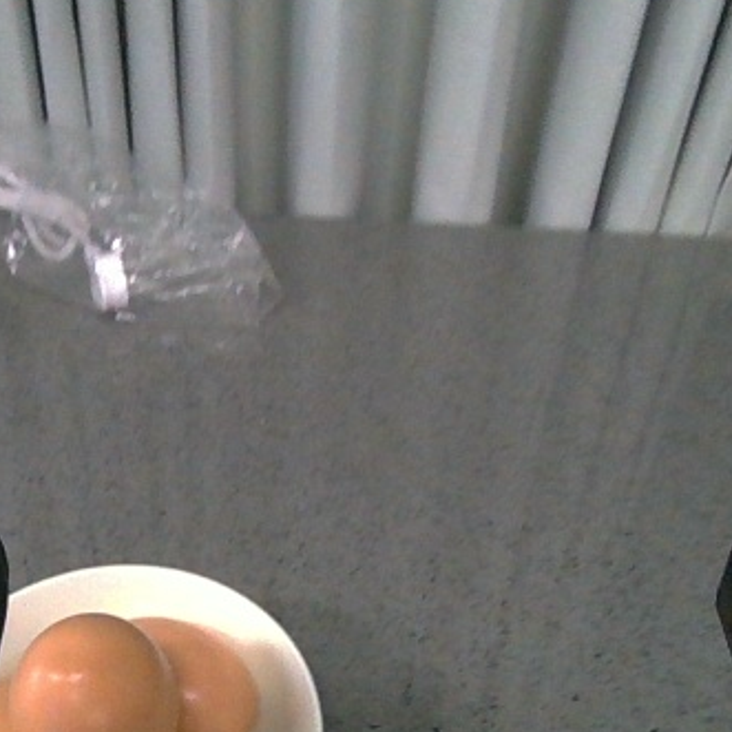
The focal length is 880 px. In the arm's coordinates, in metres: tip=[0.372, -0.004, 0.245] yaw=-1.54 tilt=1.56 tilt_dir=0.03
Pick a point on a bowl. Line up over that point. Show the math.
Bowl: pixel (293, 708)
Going straight down, the gripper lands: below the picture
Offset right in the picture ≈ -0.004 m
Offset up in the picture ≈ 0.095 m
Picture right, in the arm's axes = (cos(yaw), sin(yaw)) = (cos(-1.54), sin(-1.54)) = (0.031, -1.000)
Picture up, in the arm's axes = (-sin(yaw), cos(yaw)) = (1.000, 0.031)
Move = offset right × picture right + offset up × picture up = -0.004 × (0.031, -1.000) + 0.095 × (1.000, 0.031) = (0.095, 0.007) m
Target = tip + move = (0.372, -0.004) + (0.095, 0.007) = (0.467, 0.003) m
Distance to move = √(0.095² + 0.007²) = 0.095 m
Lined up already (within 0.02 m)? 0.095 ≥ 0.02, so no
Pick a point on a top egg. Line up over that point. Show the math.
Top egg: pixel (93, 699)
Going straight down, the gripper lands: below the picture
Offset right in the picture ≈ -0.054 m
Offset up in the picture ≈ 0.069 m
Picture right, in the arm's axes = (cos(yaw), sin(yaw)) = (cos(-1.54), sin(-1.54)) = (0.031, -1.000)
Picture up, in the arm's axes = (-sin(yaw), cos(yaw)) = (1.000, 0.031)
Move = offset right × picture right + offset up × picture up = -0.054 × (0.031, -1.000) + 0.069 × (1.000, 0.031) = (0.067, 0.056) m
Target = tip + move = (0.372, -0.004) + (0.067, 0.056) = (0.439, 0.052) m
Distance to move = √(0.067² + 0.056²) = 0.087 m
Lined up already (within 0.02 m)? 0.087 ≥ 0.02, so no
